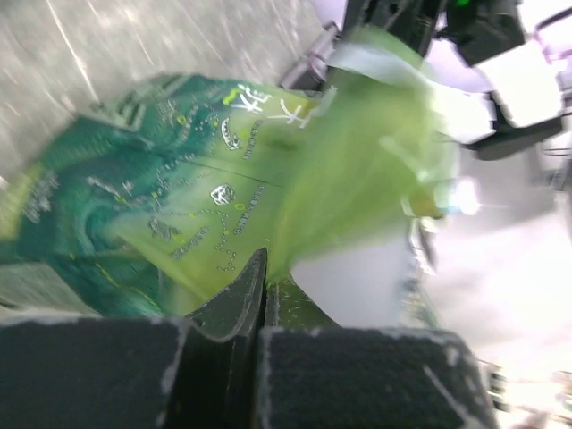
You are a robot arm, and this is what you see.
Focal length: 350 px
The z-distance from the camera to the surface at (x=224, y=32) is 467mm.
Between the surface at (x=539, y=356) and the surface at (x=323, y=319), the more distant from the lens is the surface at (x=539, y=356).
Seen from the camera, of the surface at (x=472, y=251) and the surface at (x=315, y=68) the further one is the surface at (x=472, y=251).
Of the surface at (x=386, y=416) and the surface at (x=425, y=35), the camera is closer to the surface at (x=386, y=416).
